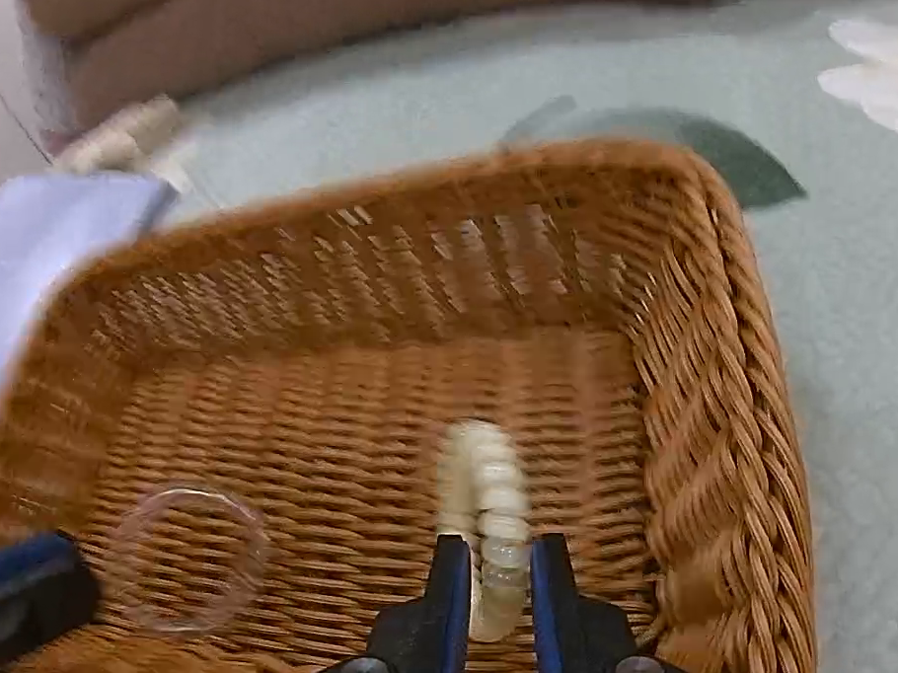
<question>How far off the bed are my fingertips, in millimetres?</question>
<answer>58 mm</answer>
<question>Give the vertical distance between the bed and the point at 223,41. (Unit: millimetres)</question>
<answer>50 mm</answer>
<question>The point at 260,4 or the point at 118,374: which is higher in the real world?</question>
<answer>the point at 260,4</answer>
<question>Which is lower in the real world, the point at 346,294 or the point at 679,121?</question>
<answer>the point at 679,121</answer>
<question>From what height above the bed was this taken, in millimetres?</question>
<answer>184 mm</answer>
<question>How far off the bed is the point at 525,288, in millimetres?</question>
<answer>26 mm</answer>
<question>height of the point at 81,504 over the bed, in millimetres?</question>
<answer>16 mm</answer>
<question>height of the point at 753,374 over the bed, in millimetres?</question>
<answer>65 mm</answer>
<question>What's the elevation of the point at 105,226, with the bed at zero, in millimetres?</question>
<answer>22 mm</answer>
